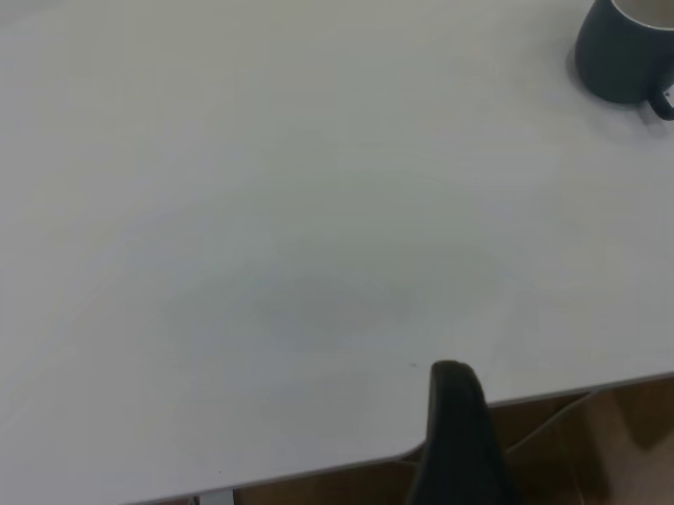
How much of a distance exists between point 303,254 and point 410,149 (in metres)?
0.134

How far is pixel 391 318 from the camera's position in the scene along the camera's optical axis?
485 mm

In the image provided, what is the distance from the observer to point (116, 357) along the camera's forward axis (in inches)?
18.72

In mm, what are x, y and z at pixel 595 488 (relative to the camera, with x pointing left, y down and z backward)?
(-465, 424, -1206)

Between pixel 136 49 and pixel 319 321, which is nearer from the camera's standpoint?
pixel 319 321

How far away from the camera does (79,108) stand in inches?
22.77

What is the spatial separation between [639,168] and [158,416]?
1.405ft

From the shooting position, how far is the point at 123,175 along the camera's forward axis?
1.792 ft

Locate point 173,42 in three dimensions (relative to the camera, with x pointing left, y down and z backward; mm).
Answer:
(161, -206, -613)

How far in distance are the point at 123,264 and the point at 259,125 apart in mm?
167

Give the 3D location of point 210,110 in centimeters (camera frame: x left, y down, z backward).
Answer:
(11.9, -13.3, -57.5)

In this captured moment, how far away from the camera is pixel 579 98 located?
1.889 feet

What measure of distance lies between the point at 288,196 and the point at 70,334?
198 millimetres

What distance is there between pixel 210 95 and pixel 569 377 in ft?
1.261

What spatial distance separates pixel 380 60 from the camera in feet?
1.965

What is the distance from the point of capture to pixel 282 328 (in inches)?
19.02

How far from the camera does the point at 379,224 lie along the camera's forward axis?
0.522 meters

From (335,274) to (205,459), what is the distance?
0.164 metres

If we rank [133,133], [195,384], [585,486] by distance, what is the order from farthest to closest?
[585,486]
[133,133]
[195,384]

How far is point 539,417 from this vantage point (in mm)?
1260

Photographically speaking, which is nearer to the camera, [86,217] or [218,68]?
[86,217]

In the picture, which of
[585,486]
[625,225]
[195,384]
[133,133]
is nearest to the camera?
[195,384]

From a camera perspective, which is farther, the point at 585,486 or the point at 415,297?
the point at 585,486
